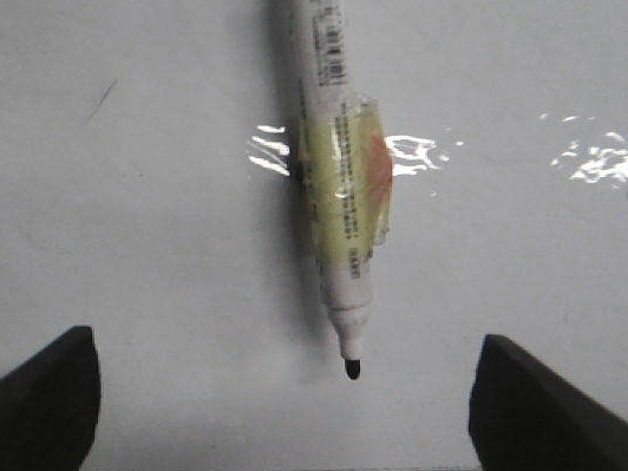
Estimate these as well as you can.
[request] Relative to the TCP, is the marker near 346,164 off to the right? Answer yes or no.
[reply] Yes
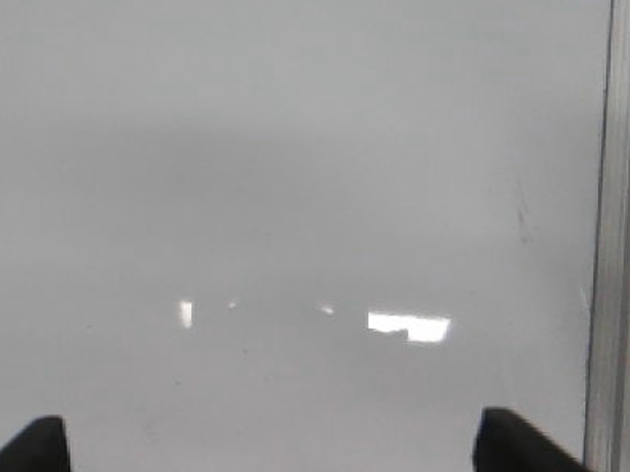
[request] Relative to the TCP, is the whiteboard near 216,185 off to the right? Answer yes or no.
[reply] No
